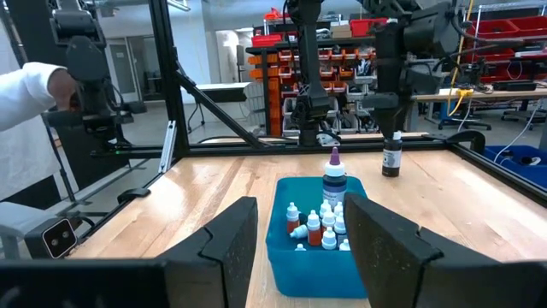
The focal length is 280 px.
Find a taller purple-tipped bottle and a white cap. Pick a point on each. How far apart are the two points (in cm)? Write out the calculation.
Taller purple-tipped bottle: at (335, 180), depth ≈ 39.2 cm
White cap: at (329, 236), depth ≈ 35.5 cm
Offset across the image ≈ 7.1 cm
Depth offset = 39.2 - 35.5 = 3.7 cm
Straight-line distance = √(offset across the image² + depth offset²) = √(7.1² + 3.7²) = 8.0 cm
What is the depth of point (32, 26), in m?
2.44
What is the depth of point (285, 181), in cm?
42.6
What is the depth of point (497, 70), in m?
3.65
